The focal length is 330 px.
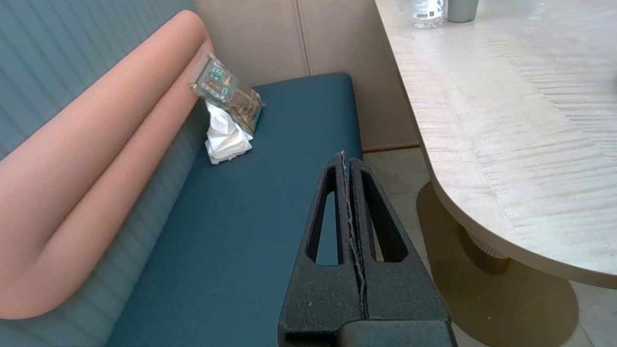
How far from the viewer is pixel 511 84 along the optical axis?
0.518 m

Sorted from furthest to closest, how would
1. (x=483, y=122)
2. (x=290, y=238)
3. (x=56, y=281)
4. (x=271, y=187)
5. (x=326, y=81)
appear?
(x=326, y=81) > (x=271, y=187) > (x=290, y=238) > (x=56, y=281) > (x=483, y=122)

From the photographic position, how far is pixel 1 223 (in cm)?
47.8

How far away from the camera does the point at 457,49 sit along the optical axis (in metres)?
0.663

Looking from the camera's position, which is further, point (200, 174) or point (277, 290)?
point (200, 174)

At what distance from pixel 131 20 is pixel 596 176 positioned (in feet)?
3.441

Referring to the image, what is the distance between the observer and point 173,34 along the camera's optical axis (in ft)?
3.435

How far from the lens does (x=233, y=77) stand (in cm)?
122.8

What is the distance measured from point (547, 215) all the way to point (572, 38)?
493 mm

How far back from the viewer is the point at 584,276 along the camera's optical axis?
0.278 meters

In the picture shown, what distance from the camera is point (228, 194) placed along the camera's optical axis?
97.1 centimetres

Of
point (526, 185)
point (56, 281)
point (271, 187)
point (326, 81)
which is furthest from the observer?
point (326, 81)

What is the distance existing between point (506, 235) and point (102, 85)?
0.816 meters

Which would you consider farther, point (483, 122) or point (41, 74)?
point (41, 74)

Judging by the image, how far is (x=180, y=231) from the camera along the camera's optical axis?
89.1 cm

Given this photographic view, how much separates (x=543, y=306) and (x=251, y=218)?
0.932 meters

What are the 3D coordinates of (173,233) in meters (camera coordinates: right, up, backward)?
(-0.363, -0.161, -0.890)

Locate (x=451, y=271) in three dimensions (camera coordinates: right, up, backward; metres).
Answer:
(0.504, -0.345, -1.126)

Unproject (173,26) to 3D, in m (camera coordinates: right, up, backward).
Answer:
(-0.440, 0.483, -1.078)

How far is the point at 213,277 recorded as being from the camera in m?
0.746

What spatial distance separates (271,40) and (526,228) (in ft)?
4.571

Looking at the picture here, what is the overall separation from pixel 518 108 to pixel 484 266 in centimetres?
81.9

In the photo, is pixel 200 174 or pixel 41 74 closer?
pixel 41 74
